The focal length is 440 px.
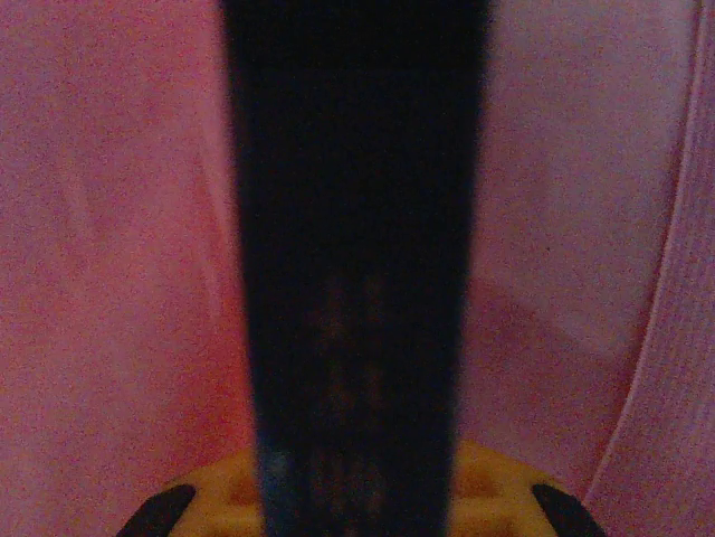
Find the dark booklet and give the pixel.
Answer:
(352,280)

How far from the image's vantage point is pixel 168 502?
0.195ft

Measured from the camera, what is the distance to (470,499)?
0.062 meters

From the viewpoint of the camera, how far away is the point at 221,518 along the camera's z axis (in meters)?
0.057

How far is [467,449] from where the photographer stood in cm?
7.5

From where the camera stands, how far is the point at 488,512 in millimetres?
59

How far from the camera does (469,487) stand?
0.231 ft

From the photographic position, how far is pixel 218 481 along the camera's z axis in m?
0.065

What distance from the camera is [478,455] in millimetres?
72
